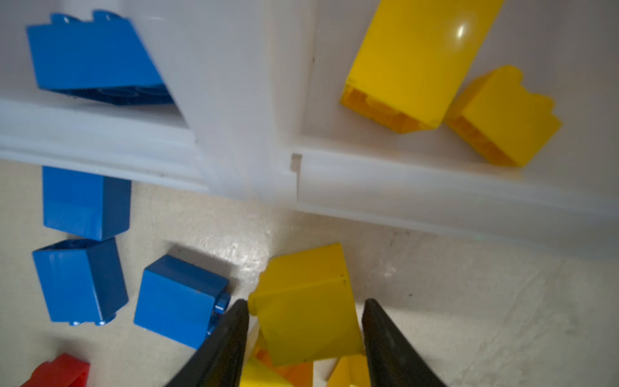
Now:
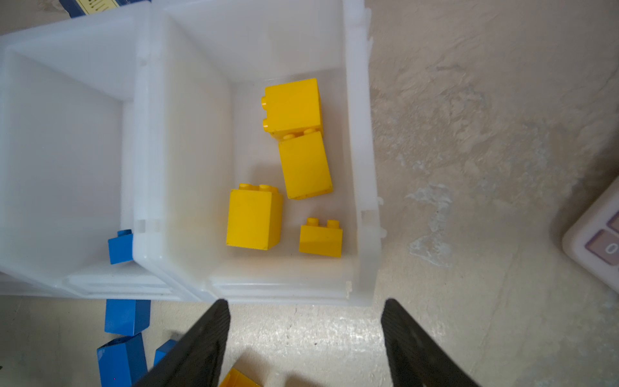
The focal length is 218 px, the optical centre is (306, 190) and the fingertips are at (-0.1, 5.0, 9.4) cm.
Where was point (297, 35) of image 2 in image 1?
out of view
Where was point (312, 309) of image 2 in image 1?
[420, 246]
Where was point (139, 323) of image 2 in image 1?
[111, 222]
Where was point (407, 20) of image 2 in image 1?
out of view
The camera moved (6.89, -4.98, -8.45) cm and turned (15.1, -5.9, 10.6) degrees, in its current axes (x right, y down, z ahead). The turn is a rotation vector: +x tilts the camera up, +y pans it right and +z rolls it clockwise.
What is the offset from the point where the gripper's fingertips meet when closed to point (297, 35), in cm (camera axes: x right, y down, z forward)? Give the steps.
In image 1: out of view, so can't triangulate
Depth ≈ 14.5 cm
Right of the camera ≈ -0.6 cm
Down from the camera ≈ -9.6 cm
From the fingertips = (right, down, depth) - fingertips = (-0.6, -9.6, 14.5) - (-0.1, 5.0, 9.4) = (-0.5, -14.6, 5.1) cm
Would the fingertips close on that exact spot? no
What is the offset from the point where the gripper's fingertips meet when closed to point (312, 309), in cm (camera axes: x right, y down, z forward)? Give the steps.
In image 1: (420, 246)
Lens distortion: small
Corrected for the turn = (420, 246) rotated by (-15.1, 5.9, -10.6) degrees = (480, 290)
Parallax in x = 480 - 312 = 168 px
Pixels from centre = 480 - 306 = 174 px
Depth = (focal length · move right - pixels from centre · move ahead) / parallax = (218 · 6.89 - 174 · (-8.45)) / 168 = (1502.02 - (-1470.3)) / 168 = 2972.32 / 168 = 17.7 cm
Right of the camera ≈ 0.5 cm
Down from the camera ≈ 9.1 cm
From the fingertips = (right, down, depth) - fingertips = (0.5, 9.1, 17.7) - (-0.1, 5.0, 9.4) = (0.6, 4.1, 8.3) cm
Would the fingertips close on that exact spot? no
